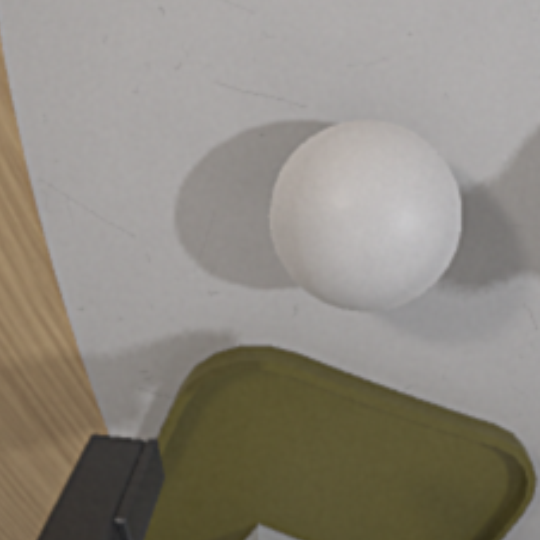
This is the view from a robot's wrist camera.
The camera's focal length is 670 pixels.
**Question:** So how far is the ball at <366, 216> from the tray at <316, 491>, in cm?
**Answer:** The distance is about 15.0 centimetres.

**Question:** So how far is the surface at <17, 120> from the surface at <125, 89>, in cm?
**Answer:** The distance is about 4.2 centimetres.

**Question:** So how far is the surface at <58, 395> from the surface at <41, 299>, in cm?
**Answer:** The distance is about 4.4 centimetres.

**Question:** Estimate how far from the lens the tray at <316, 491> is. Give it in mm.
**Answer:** Its depth is about 272 millimetres.

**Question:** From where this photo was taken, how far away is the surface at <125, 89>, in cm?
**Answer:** I'd estimate 21.2 centimetres.

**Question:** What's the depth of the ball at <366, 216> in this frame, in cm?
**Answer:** The camera is 16.7 centimetres from the ball at <366, 216>.

